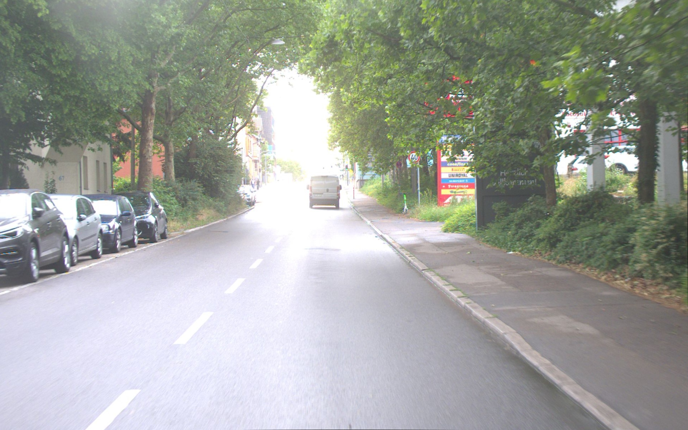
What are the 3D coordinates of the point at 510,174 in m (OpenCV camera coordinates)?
(5.08, -1.08, 37.10)

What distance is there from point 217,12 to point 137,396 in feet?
149

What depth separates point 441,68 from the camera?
28.1 metres

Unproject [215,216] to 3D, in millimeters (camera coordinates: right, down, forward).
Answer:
(-5339, 259, 51939)

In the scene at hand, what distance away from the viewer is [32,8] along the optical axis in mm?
36872

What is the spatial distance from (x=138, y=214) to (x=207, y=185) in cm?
1942

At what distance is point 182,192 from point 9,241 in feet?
84.0

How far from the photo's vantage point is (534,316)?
1395 cm

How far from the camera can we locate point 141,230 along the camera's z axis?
3255 centimetres

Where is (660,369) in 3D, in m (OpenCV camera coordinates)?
(2.62, 1.30, 10.10)

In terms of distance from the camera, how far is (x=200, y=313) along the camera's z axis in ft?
50.3

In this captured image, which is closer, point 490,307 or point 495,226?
point 490,307

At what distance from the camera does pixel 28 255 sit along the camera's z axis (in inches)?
781

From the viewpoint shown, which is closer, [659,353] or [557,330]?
[659,353]

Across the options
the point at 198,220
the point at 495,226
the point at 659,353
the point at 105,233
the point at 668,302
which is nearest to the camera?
the point at 659,353

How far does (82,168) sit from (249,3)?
37.5 ft

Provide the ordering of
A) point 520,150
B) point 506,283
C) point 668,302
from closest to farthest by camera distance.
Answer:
point 668,302 → point 506,283 → point 520,150

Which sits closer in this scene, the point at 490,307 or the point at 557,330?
the point at 557,330

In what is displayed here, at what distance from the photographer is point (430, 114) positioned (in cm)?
3462

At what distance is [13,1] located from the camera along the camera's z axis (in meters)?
34.0

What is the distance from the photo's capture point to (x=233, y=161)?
61.1 meters

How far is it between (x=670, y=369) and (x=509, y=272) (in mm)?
11150

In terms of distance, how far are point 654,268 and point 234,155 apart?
45892mm
